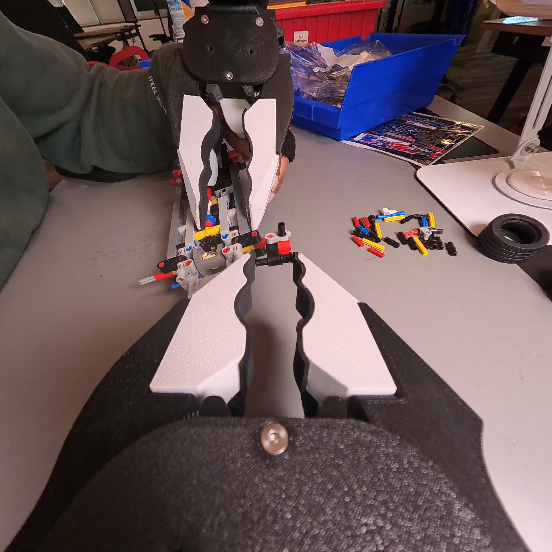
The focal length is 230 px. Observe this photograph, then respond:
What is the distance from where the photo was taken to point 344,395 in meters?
0.063

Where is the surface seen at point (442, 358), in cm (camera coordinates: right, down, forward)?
(11.8, 5.8, 16.4)

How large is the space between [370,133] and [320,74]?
14.9 centimetres

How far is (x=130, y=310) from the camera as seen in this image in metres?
0.210

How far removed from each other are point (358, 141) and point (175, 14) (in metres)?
1.015

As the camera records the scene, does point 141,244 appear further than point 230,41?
Yes

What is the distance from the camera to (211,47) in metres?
0.173

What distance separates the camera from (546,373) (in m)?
0.153

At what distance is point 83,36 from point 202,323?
540.8cm

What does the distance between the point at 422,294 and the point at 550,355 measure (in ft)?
0.275

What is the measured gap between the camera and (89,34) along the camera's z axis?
10.787ft

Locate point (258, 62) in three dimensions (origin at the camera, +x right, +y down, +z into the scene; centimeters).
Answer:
(-1.3, -15.8, 17.2)

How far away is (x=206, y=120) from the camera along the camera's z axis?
18.2 centimetres

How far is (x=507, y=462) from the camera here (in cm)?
12.7

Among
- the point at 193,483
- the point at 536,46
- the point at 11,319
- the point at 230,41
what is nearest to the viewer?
the point at 193,483

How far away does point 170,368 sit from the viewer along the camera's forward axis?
0.222ft

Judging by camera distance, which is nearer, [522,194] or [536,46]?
[522,194]

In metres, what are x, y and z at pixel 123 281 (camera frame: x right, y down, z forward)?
(-0.154, 0.006, 0.234)

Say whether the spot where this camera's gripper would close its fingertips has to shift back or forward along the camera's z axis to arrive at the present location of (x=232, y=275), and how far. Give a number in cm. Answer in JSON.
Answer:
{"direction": "back", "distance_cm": 4.4}

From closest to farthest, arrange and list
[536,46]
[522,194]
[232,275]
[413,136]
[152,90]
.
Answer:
[232,275] → [522,194] → [152,90] → [413,136] → [536,46]

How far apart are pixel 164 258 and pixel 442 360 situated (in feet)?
0.868

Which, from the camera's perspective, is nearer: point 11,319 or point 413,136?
point 11,319

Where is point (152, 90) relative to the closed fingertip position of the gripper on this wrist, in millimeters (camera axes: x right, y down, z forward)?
(-152, -214, 133)

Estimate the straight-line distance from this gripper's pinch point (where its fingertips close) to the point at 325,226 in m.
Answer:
0.133

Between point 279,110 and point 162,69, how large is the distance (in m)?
0.185

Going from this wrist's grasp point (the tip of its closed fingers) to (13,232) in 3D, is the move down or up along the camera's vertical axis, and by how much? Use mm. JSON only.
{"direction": "up", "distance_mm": 35}

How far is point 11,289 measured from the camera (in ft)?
0.781
